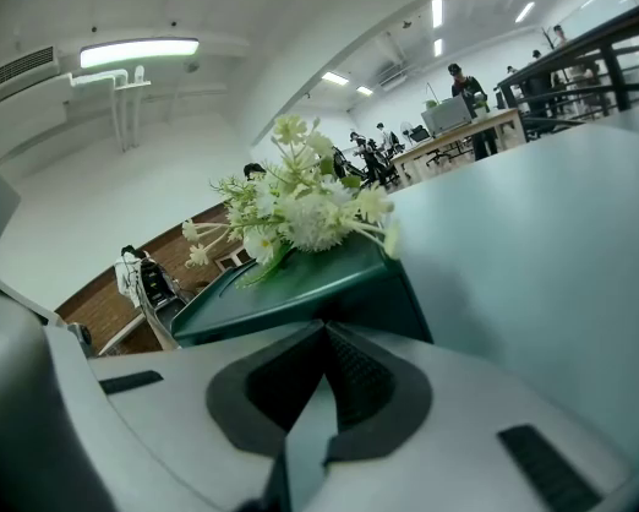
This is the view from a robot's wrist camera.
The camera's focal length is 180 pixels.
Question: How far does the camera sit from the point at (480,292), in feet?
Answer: Maybe 0.4 ft.

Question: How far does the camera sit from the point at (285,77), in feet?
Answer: Maybe 5.9 ft.

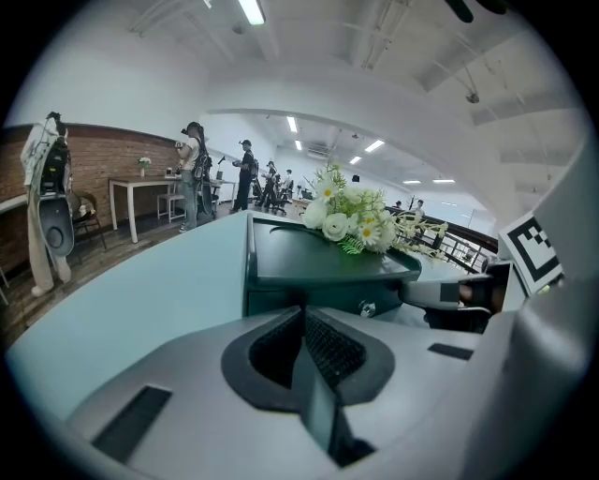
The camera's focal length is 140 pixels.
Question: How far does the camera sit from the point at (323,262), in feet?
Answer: Maybe 0.4 ft.

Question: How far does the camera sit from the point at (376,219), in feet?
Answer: Maybe 0.6 ft.

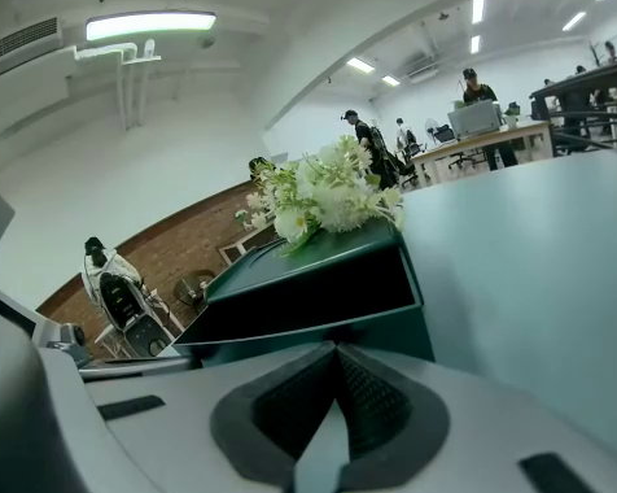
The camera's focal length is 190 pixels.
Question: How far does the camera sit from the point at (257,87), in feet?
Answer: Maybe 8.6 ft.

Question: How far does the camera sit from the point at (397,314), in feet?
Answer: Maybe 0.3 ft.

